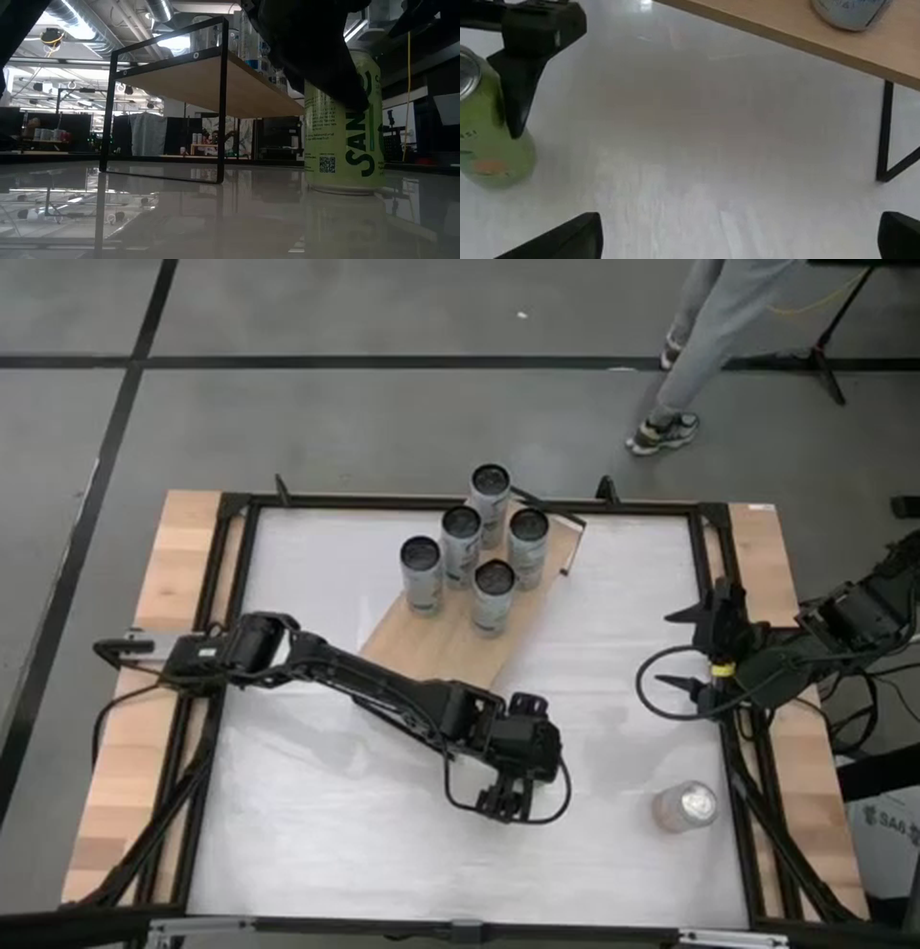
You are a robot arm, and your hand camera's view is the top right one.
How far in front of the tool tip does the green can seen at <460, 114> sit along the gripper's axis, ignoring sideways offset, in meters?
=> 0.14 m.
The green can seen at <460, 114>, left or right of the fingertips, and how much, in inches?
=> Left: 7 in.
